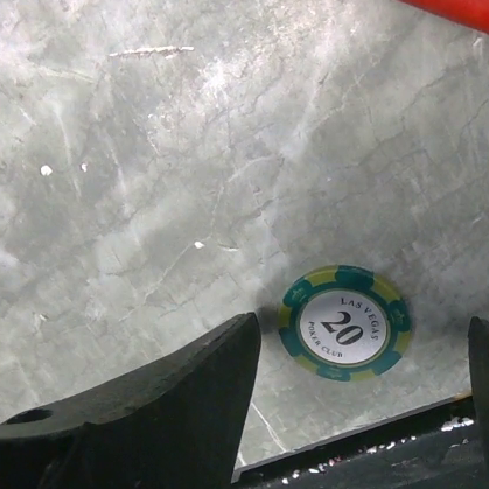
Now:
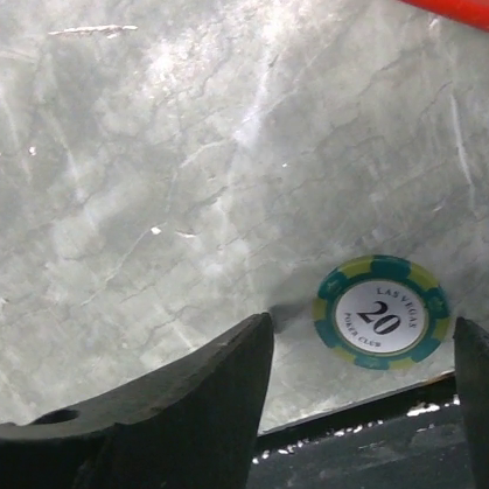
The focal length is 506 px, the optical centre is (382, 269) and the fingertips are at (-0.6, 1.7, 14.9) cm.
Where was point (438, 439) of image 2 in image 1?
[471, 455]
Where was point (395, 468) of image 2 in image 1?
[427, 486]
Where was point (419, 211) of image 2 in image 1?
[459, 223]
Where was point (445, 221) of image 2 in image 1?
[483, 232]
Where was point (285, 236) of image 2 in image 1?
[326, 248]
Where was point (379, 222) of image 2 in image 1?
[420, 234]
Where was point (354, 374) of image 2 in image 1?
[388, 388]
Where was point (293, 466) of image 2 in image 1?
[323, 486]
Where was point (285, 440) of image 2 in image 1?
[316, 459]
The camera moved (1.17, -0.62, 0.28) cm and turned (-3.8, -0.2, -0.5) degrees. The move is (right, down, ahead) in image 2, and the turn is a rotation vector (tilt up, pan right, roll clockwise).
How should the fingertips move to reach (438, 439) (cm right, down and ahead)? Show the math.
Same point in image 1: (471, 455)
Lens distortion: small
With the camera's turn undone = (471, 455) rotated by (3.8, 0.2, 0.5) degrees = (469, 419)
Parallax in x = 469 - 438 = 31 px
Pixels from centre = 469 - 382 = 87 px
Depth = (focal length * move right - pixels from centre * move ahead) / parallax = (506 * 1.17 - 87 * 0.28) / 31 = (592.02 - 24.36) / 31 = 567.66 / 31 = 18.3 cm
Right of the camera = (x - centre x) * depth / focal length = (438 - 382) * 18.3 / 506 = 2.0 cm
Down from the camera = (y - centre y) * depth / focal length = (439 - 269) * 18.3 / 506 = 6.1 cm
Offset = (right, down, depth) - fingertips = (2.0, 6.1, 18.3) - (-0.6, 1.7, 14.9) = (2.6, 4.4, 3.4) cm
Would the fingertips close on that exact spot? no
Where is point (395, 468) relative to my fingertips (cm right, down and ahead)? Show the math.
Same point in image 1: (427, 486)
Lens distortion: small
With the camera's turn undone = (427, 486) rotated by (3.8, 0.2, 0.5) degrees = (426, 448)
Parallax in x = 426 - 395 = 31 px
Pixels from centre = 426 - 382 = 44 px
Depth = (focal length * move right - pixels from centre * move ahead) / parallax = (506 * 1.17 - 44 * 0.28) / 31 = (592.02 - 12.32) / 31 = 579.7 / 31 = 18.7 cm
Right of the camera = (x - centre x) * depth / focal length = (395 - 382) * 18.7 / 506 = 0.5 cm
Down from the camera = (y - centre y) * depth / focal length = (468 - 269) * 18.7 / 506 = 7.4 cm
Offset = (right, down, depth) - fingertips = (0.5, 7.4, 18.7) - (-0.6, 1.7, 14.9) = (1.1, 5.7, 3.8) cm
Would the fingertips close on that exact spot? no
